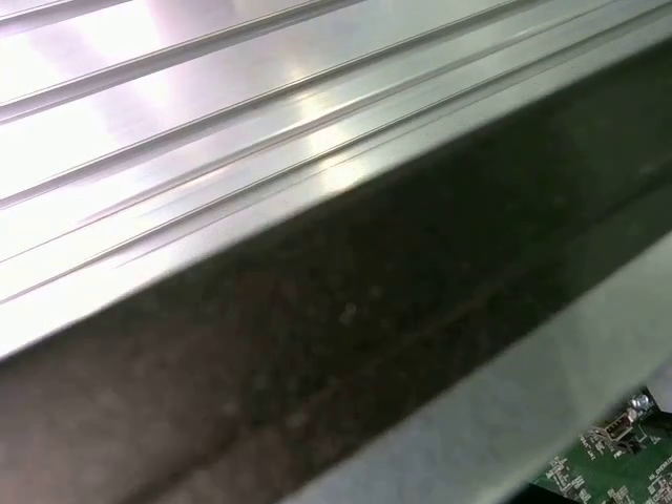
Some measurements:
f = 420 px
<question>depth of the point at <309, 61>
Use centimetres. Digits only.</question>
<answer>21.1</answer>
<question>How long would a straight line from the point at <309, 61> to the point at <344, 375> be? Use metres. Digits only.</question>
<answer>0.159</answer>
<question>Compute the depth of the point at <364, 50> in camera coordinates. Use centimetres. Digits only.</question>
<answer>21.9</answer>
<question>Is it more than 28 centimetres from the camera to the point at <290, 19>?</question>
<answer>No.</answer>
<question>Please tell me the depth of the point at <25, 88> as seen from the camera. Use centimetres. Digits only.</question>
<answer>18.2</answer>
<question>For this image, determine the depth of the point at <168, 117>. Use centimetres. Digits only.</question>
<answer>19.1</answer>
